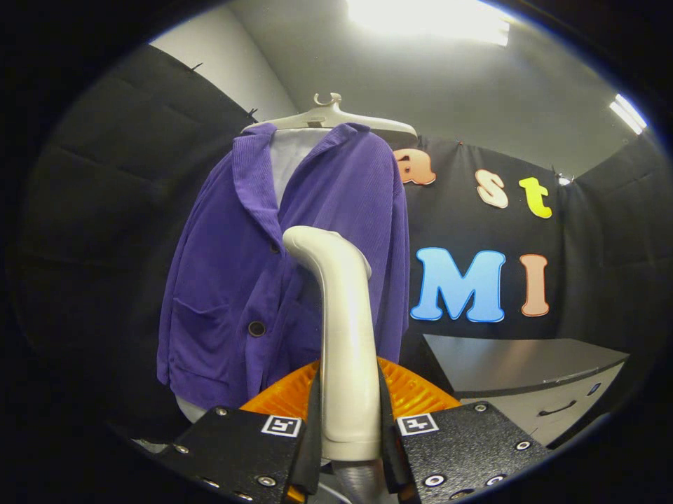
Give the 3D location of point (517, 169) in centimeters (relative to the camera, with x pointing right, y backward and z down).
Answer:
(94.8, -85.7, -52.5)

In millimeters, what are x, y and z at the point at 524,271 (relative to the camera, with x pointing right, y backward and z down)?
(747, -691, 79)

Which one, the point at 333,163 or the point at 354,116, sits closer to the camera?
the point at 333,163

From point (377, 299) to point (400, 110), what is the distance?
9.295 ft

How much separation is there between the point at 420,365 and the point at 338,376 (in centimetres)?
39.1

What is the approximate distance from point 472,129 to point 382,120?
2.69m

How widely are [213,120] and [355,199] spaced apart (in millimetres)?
1081

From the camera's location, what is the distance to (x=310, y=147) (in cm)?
36.6

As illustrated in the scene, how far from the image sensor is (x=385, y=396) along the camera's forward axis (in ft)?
0.28

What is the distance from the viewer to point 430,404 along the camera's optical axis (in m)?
0.07

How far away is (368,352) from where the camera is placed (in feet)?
0.36

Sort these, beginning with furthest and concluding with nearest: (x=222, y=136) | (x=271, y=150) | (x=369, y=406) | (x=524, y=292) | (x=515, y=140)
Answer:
(x=515, y=140)
(x=222, y=136)
(x=524, y=292)
(x=271, y=150)
(x=369, y=406)

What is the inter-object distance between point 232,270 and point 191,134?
92.4 cm

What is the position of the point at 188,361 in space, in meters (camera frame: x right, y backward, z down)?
(-0.244, -0.275, 0.199)

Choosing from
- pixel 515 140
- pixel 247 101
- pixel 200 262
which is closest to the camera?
pixel 200 262

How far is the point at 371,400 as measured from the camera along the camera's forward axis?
8.6 cm

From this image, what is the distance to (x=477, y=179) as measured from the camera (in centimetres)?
87.1

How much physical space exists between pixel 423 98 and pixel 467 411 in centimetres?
283.5

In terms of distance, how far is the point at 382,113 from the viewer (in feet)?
7.54

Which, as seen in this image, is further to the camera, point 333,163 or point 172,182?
point 172,182

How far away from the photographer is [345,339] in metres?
0.11

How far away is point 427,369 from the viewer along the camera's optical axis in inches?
13.49

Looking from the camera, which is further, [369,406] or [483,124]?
[483,124]
